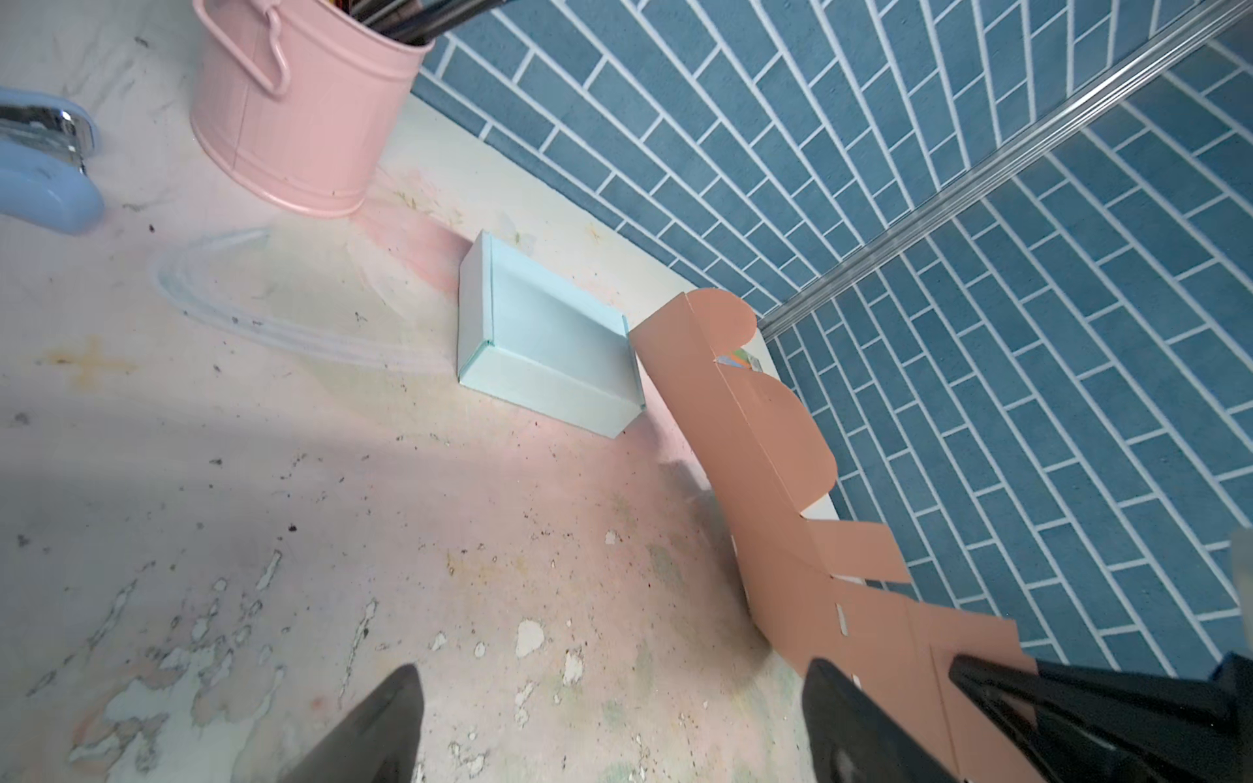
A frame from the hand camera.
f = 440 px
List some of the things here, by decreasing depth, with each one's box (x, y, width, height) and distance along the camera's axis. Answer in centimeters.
- light blue box: [457, 232, 188, 205]; 31.4 cm
- pink metal bucket: [191, 0, 240, 217]; 23.2 cm

